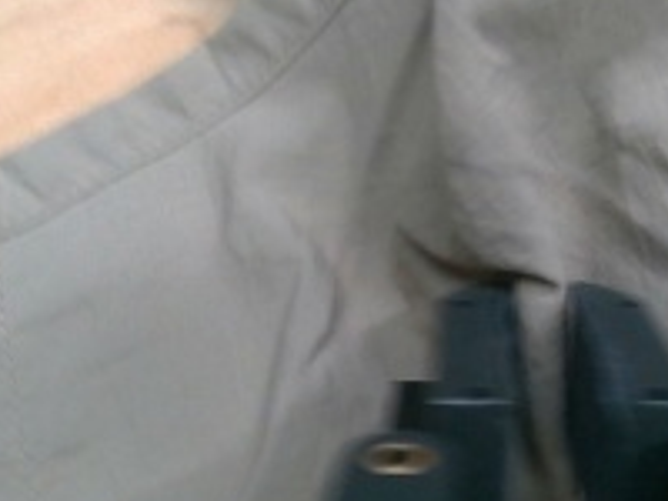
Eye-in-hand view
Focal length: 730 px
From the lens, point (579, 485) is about 0.081 m away.
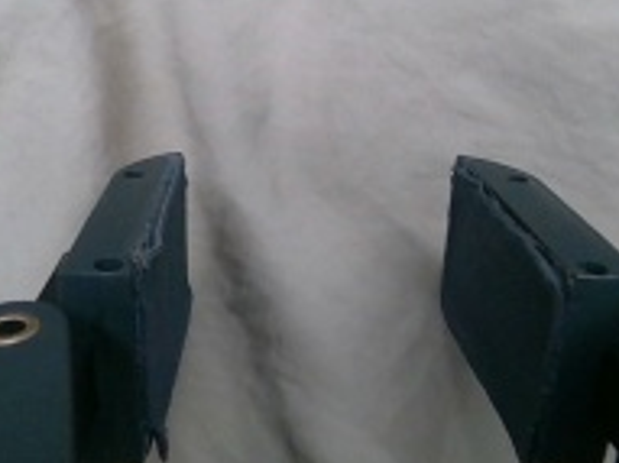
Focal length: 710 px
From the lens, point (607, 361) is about 0.073 m away.
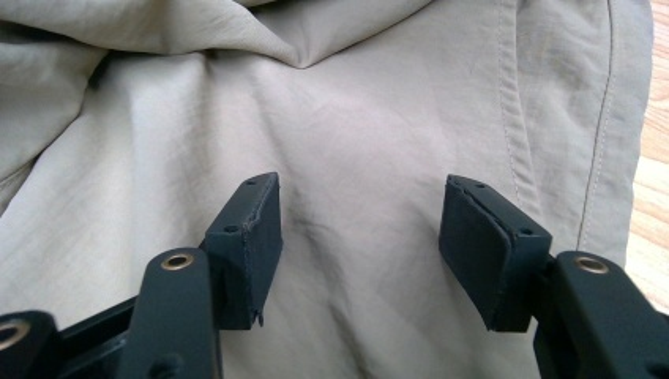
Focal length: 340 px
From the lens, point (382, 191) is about 0.102 m away.
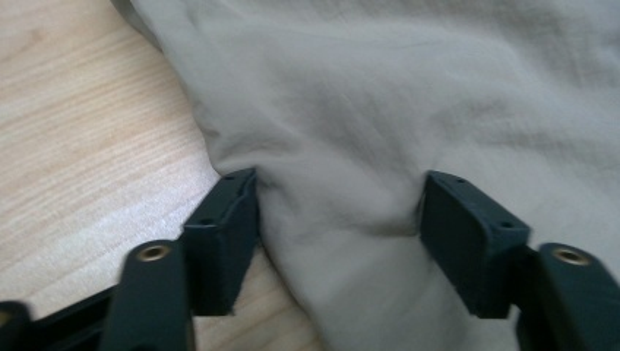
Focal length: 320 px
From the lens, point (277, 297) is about 0.097 m away.
